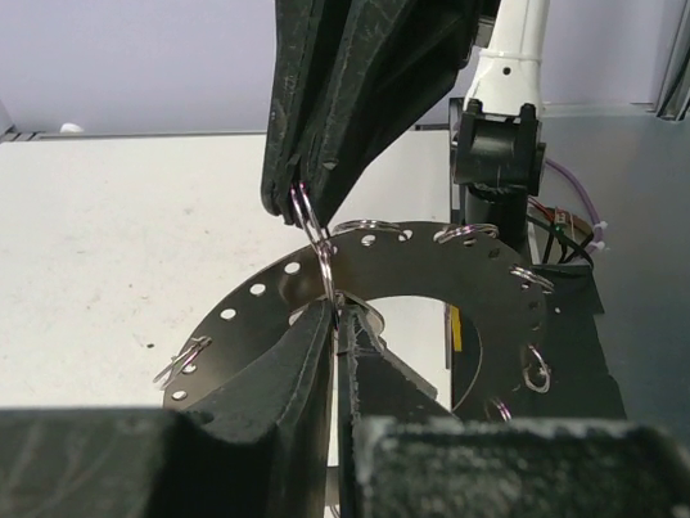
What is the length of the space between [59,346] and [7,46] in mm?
580

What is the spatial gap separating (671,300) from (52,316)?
61.0 cm

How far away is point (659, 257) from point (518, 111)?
0.22 metres

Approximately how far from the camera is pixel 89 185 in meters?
0.77

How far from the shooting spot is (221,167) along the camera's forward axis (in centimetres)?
76.6

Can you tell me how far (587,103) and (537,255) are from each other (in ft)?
1.13

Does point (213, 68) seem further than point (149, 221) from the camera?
Yes

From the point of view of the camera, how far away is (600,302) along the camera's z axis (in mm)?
510

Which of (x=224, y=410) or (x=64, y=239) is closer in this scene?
(x=224, y=410)

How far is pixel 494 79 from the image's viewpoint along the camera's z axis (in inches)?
18.58

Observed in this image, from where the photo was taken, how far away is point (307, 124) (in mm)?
145

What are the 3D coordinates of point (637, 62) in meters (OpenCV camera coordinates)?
(0.399, -0.267, 0.738)

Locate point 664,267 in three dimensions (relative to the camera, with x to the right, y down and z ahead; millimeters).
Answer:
(316, 9, 539)

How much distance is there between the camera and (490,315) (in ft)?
0.52

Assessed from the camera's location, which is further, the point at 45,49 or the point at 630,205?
the point at 45,49

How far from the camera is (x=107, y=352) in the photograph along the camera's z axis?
53.3 cm

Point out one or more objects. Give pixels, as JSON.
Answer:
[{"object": "keyring", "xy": [370, 225]}]

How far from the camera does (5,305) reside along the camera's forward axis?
600 mm
